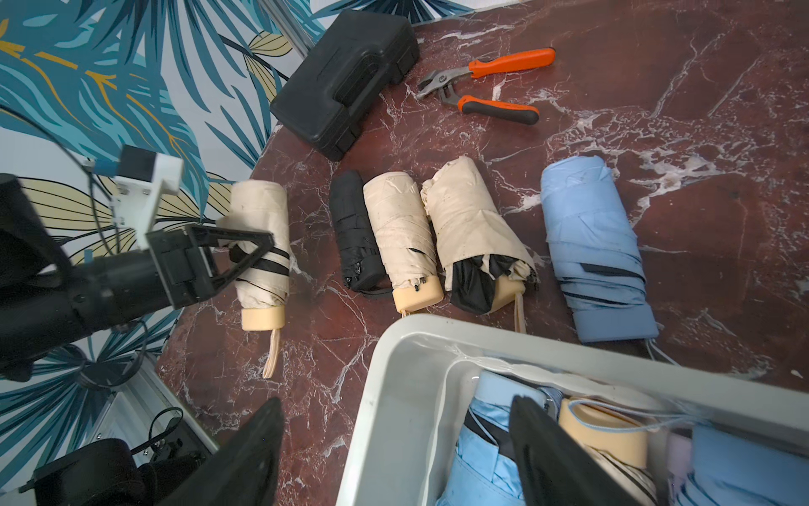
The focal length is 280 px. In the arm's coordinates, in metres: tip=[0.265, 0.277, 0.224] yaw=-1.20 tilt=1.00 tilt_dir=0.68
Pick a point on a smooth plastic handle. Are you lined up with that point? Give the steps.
Smooth plastic handle: at (535, 58)
Going straight down, the gripper lands at: (485, 407)
Error right in the image ≈ 0.107 m
Error up in the image ≈ 0.371 m
Image right, in the arm's axes = (cos(yaw), sin(yaw)) = (cos(-1.20), sin(-1.20)) = (0.362, -0.932)
Image up, in the arm's axes = (-sin(yaw), cos(yaw)) = (0.932, 0.362)
Move = error right · image right + error up · image up = 0.107 · (0.362, -0.932) + 0.371 · (0.932, 0.362) = (0.385, 0.035) m
Goal = tip + move = (0.265, 0.277) + (0.385, 0.035) = (0.650, 0.312) m
Length of the move = √(0.385² + 0.035²) = 0.387 m
Lined up (within 0.02 m)? 0.387 ≥ 0.02, so no
